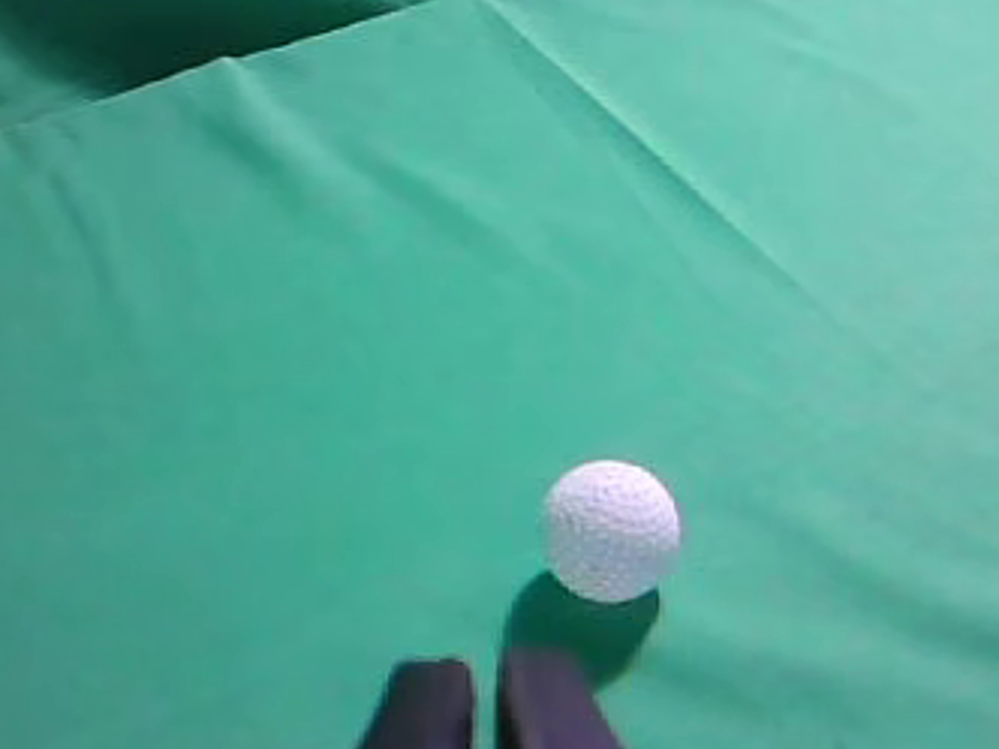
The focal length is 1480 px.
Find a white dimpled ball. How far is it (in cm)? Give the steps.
Pixel: (615, 527)
Endpoints: (612, 461), (612, 603)
Span in pixels = 603 - 461 = 142 px
Actual span ≈ 4.0 cm
Distance = focal length * actual span / span in pixels = 1480 * 4.0 / 142 = 41.7 cm
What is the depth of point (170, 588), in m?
0.46
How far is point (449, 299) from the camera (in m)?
0.55
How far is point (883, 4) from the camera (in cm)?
69.3
